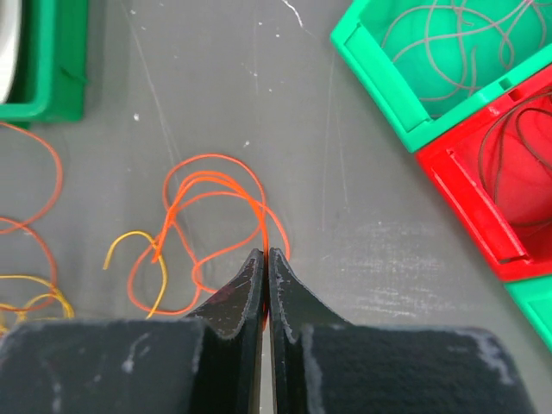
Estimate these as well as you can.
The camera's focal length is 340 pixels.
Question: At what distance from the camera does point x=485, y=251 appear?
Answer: Around 25.7 cm.

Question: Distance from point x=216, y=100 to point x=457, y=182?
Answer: Around 22.1 cm.

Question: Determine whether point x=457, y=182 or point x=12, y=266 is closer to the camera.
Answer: Point x=457, y=182.

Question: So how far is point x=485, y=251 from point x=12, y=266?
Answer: Around 43.2 cm.

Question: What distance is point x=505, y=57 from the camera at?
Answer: Around 29.0 cm.

